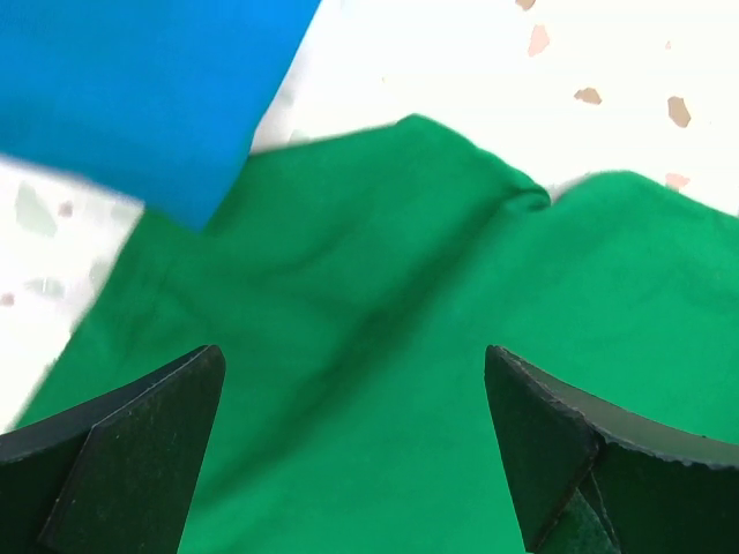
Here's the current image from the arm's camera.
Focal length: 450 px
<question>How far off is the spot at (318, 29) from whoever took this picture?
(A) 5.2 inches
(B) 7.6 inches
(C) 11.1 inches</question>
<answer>B</answer>
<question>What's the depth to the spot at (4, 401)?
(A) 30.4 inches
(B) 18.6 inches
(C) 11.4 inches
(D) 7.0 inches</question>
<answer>D</answer>
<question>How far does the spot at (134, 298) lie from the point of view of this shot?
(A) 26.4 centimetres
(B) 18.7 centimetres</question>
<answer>B</answer>
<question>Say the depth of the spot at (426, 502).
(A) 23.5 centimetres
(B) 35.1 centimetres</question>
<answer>A</answer>
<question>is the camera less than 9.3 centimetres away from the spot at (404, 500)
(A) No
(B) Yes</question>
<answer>A</answer>
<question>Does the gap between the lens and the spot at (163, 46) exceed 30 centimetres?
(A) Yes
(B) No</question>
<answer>B</answer>
